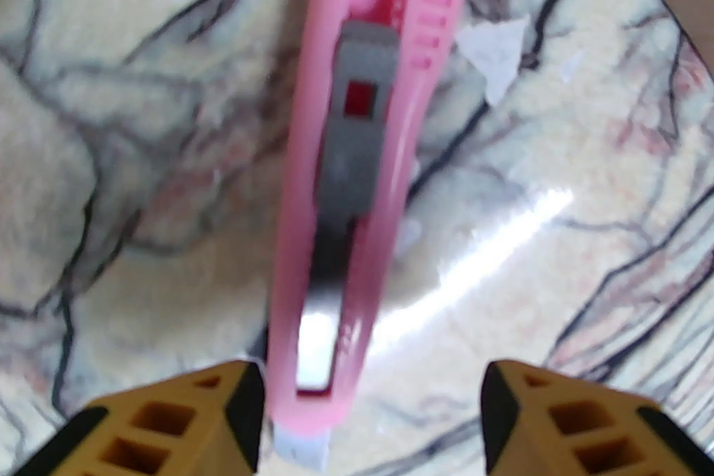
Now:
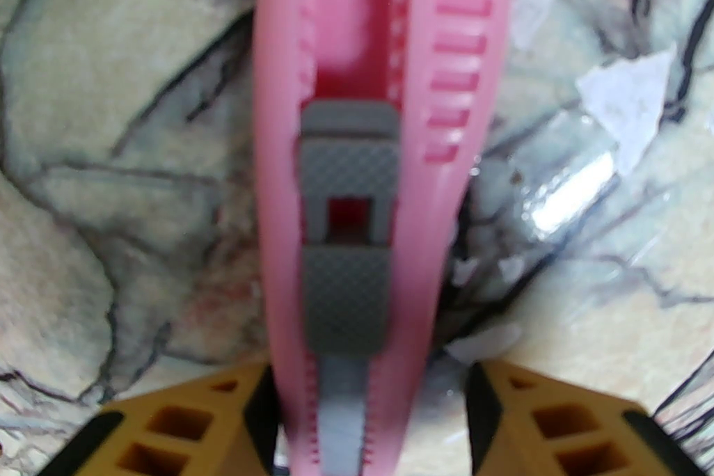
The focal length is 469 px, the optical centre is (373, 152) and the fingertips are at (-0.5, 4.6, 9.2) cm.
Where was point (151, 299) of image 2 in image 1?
[128, 188]
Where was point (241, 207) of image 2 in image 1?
[217, 105]
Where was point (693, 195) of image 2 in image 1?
[554, 129]
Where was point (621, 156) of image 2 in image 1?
[489, 89]
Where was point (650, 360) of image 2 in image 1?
[539, 279]
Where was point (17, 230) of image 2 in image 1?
[18, 131]
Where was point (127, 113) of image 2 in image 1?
[143, 32]
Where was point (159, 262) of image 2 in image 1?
[143, 152]
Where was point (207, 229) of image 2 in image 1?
[188, 123]
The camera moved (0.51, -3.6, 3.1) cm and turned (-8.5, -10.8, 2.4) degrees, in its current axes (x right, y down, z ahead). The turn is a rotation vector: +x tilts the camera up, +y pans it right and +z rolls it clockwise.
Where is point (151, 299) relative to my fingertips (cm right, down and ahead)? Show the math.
Match in image 1: (128, 188)
Lens distortion: too large to triangulate
Depth ≈ 8.5 cm
Right of the camera ≈ -4.6 cm
Down from the camera ≈ 3.1 cm
Offset = (right, down, depth) − fingertips = (-4.6, 3.1, 8.5) − (-0.5, 4.6, 9.2) = (-4.1, -1.5, -0.7) cm
Between the fingers? maybe
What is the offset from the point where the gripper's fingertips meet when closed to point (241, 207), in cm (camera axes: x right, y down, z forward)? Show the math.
Match in image 1: (217, 105)
Lens distortion: small
Corrected for the turn = (217, 105) rotated by (8.5, 10.8, -2.4) degrees = (305, 41)
Shift in y = 41 − 207 = -166 px
Pixels from centre = 41 − 152 = -111 px
Depth = (focal length × move down − pixels from centre × move ahead) / shift = (469 × (-3.6) − (-111) × 3.1) / (-166) = (-1688.4 − (-344.1)) / (-166) = -1344.3 / (-166) = 8.1 cm
Right of the camera = (x − centre x) × depth / focal length = (241 − 373) × 8.1 / 469 = -2.3 cm
Down from the camera = (y − centre y) × depth / focal length = (207 − 152) × 8.1 / 469 = 0.9 cm
Offset = (right, down, depth) − fingertips = (-2.3, 0.9, 8.1) − (-0.5, 4.6, 9.2) = (-1.8, -3.7, -1.1) cm
Between the fingers? no
